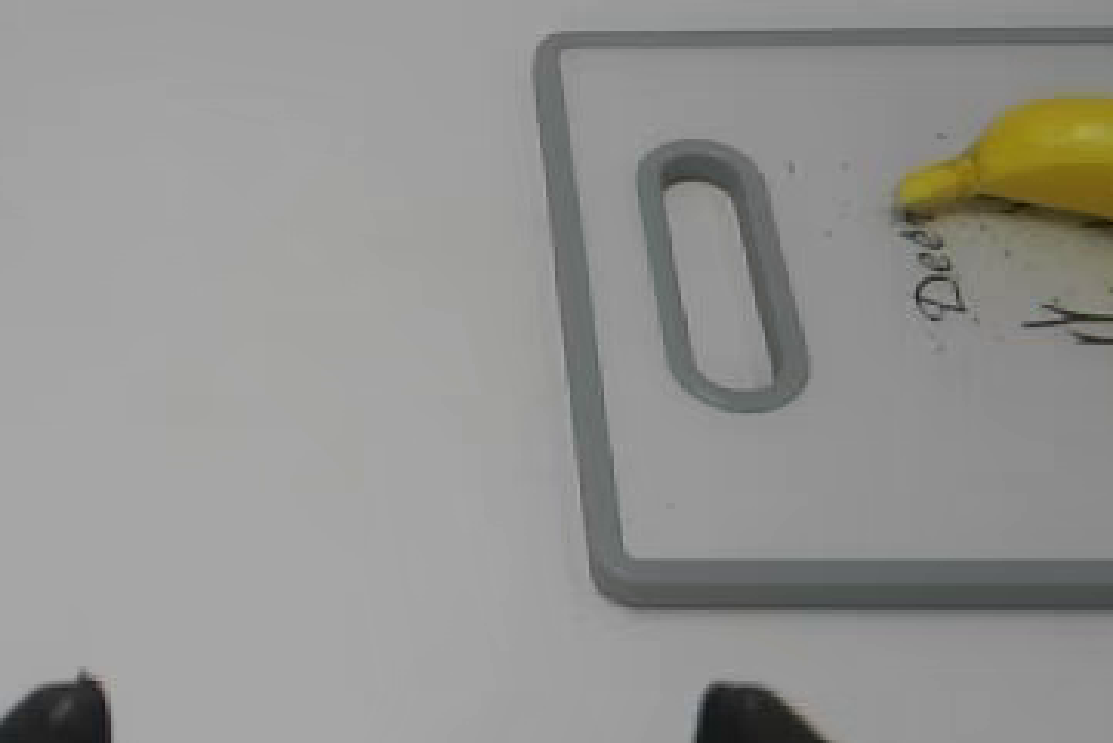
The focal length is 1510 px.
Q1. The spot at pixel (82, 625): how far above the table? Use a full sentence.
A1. Relative to the table, the height of the spot at pixel (82, 625) is 0.0 in.

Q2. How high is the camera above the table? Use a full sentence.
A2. The camera is 13.3 in above the table.

